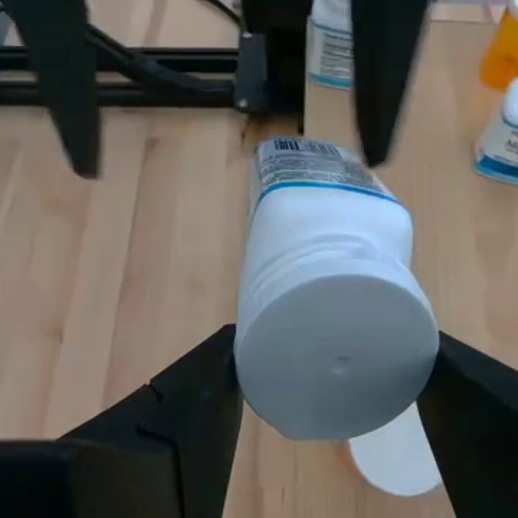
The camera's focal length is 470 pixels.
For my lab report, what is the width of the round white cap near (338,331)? 3.8 centimetres wide.
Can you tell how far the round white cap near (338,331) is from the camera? About 8.5 centimetres from the camera.
